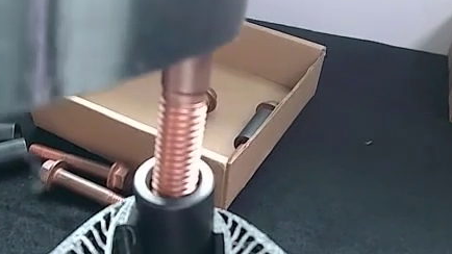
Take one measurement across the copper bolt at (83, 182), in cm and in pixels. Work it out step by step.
Physical span ≈ 4.6 cm
Edges: (41, 170), (115, 192)
Apparent span = √((115 − 41)² + (192 − 170)²) = 77 px
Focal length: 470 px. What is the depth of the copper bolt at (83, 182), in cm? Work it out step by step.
Depth = focal length × physical span / apparent span = 470 × 4.6 / 77 = 28.1 cm
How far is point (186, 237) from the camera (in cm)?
11.5
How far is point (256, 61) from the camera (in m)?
0.39
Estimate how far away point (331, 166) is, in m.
0.32
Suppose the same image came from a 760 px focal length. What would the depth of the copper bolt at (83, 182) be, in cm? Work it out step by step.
Depth = focal length × physical span / apparent span = 760 × 4.6 / 77 = 45.4 cm
